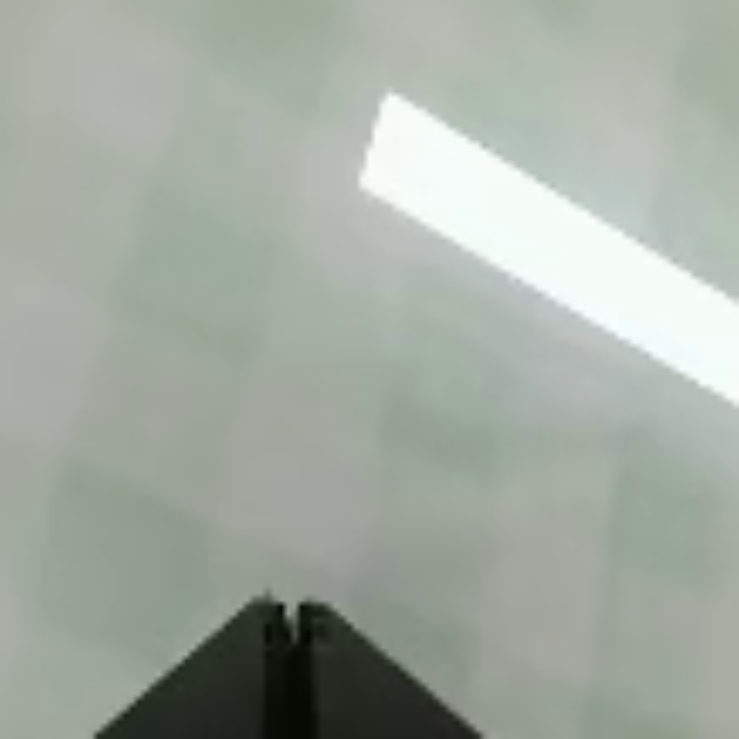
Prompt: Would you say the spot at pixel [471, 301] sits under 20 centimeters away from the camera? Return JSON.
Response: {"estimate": false}

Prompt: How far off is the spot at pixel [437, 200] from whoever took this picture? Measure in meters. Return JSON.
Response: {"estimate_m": 0.450}

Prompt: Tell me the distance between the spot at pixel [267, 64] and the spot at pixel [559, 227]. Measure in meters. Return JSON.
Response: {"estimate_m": 0.099}

